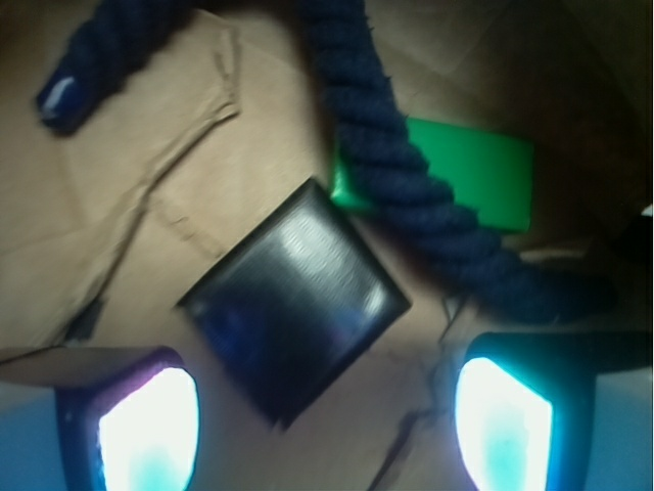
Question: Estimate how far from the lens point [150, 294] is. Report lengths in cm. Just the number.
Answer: 9.6

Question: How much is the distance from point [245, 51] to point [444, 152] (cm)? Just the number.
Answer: 7.0

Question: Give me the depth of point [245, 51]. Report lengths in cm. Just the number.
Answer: 10.5

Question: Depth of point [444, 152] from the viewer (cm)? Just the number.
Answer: 9.8

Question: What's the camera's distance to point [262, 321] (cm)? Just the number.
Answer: 8.2

